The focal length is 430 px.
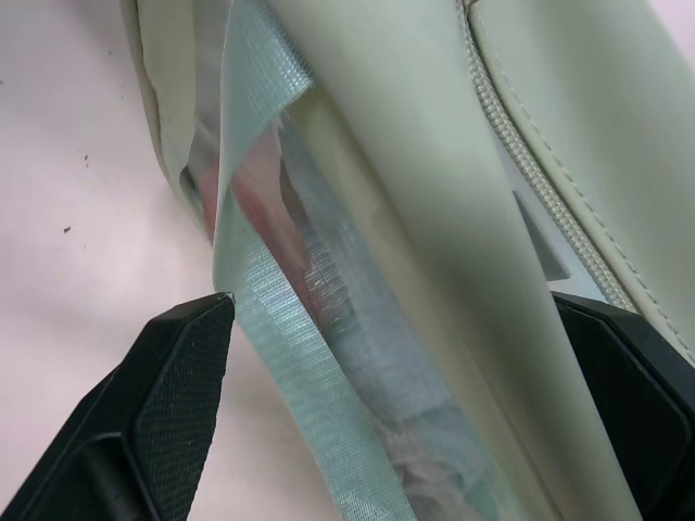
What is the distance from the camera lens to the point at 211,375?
8.6 cm

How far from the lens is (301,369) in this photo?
14.3 centimetres

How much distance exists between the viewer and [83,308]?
176 millimetres

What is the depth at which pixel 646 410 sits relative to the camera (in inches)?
2.48

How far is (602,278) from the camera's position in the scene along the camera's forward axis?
0.097 m

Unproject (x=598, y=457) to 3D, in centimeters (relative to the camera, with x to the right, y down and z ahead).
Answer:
(4.0, 3.1, 6.6)

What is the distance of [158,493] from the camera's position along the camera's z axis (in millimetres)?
63

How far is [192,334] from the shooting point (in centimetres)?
7.7

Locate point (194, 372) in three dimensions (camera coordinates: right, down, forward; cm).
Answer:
(-2.7, 2.0, 7.7)

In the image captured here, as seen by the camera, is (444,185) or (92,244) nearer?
(444,185)

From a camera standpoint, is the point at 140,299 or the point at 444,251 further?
the point at 140,299

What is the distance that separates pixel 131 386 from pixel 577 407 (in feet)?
0.225

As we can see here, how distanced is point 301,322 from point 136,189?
0.368 ft

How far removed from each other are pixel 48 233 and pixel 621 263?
0.205m

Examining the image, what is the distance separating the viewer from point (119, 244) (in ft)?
0.611

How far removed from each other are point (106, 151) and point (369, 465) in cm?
17.3

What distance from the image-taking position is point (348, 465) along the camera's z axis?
0.482 ft

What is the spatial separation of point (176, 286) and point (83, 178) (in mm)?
63

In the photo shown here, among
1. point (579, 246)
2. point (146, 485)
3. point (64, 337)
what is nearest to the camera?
point (146, 485)

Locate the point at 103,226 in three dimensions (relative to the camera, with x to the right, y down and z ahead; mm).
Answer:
(-104, -15, 186)

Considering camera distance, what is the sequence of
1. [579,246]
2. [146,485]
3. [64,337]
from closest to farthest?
[146,485] < [579,246] < [64,337]

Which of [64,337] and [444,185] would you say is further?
[64,337]

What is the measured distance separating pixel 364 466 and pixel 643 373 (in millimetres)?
104
